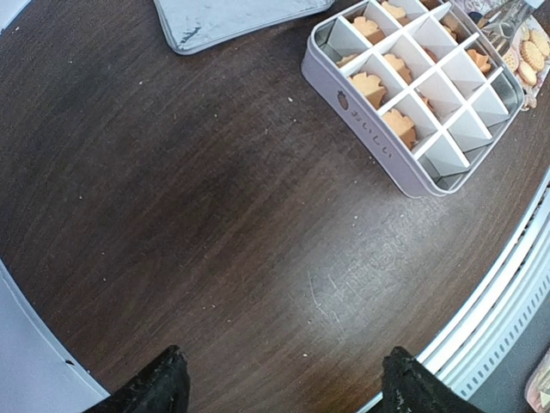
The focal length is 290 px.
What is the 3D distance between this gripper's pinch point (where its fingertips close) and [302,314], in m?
0.173

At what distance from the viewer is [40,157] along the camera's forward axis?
239mm

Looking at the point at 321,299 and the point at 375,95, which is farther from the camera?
the point at 321,299

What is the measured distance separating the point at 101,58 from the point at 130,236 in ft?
0.651

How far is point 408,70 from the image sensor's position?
0.242 meters

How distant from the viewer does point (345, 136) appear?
10.31 inches

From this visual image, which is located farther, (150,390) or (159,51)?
(159,51)

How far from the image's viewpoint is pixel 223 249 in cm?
25.5

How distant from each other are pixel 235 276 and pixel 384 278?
0.143m

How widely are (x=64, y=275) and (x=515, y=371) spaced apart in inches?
23.14

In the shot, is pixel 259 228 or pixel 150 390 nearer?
pixel 150 390

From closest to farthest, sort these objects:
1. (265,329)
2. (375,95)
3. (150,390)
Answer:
(150,390)
(375,95)
(265,329)

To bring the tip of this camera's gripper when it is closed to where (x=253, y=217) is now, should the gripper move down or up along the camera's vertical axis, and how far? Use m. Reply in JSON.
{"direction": "up", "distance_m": 0.051}

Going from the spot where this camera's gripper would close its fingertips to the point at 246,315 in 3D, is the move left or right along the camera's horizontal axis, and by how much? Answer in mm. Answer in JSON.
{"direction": "left", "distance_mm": 35}

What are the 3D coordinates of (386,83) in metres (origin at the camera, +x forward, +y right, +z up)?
(0.225, 0.091, 0.116)

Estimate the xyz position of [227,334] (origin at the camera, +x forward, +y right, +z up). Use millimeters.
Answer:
(256, -52, -112)

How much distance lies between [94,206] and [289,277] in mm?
203

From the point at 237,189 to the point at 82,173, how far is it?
0.165 metres

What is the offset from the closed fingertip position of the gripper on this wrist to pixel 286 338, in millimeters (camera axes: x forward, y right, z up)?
(167, 3, -64)

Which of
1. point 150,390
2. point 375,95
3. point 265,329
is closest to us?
point 150,390

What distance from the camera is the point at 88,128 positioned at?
244 millimetres

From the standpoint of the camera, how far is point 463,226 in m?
0.273

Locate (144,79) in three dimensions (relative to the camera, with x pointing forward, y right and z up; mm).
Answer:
(248, -139, 137)

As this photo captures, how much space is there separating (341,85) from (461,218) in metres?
0.190

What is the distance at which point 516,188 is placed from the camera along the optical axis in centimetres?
27.9

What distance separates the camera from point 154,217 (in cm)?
25.0

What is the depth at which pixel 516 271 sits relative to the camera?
280mm
